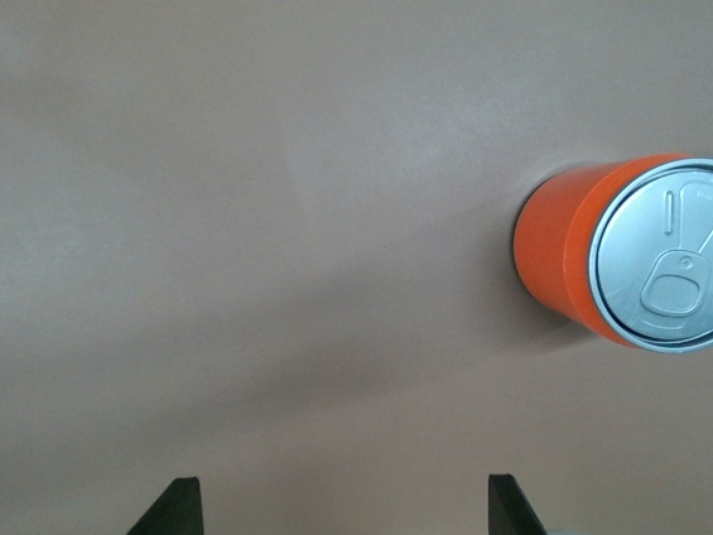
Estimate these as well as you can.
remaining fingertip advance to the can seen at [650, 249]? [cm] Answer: 25.5 cm
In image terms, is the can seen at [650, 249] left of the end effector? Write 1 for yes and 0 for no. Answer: 0
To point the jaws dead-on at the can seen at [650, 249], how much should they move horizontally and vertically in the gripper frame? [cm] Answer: right by 24.4 cm, then up by 7.8 cm
